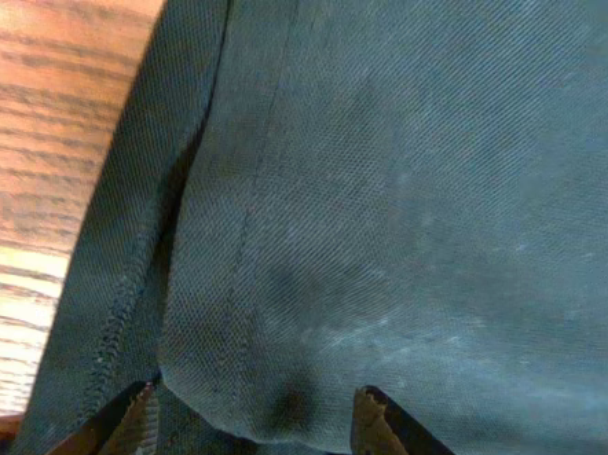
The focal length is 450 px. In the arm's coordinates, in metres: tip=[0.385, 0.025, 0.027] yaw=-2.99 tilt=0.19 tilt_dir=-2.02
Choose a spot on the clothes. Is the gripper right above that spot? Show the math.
Clothes: at (435, 206)
Going straight down, the gripper lands at: (243, 350)
Gap right in the picture ~ 0.053 m
Gap up in the picture ~ 0.035 m
Picture right, in the arm's axes = (cos(yaw), sin(yaw)) = (cos(-2.99), sin(-2.99)) = (-0.989, -0.151)
Picture up, in the arm's axes = (-sin(yaw), cos(yaw)) = (0.151, -0.989)
Move = gap right * picture right + gap up * picture up = 0.053 * (-0.989, -0.151) + 0.035 * (0.151, -0.989) = (-0.047, -0.043) m
New position = tip + move = (0.385, 0.025) + (-0.047, -0.043) = (0.338, -0.018) m
Length of the move = sqrt((-0.047)**2 + (-0.043)**2) = 0.064 m
Lined up (within 0.02 m)? 0.064 >= 0.02, so no
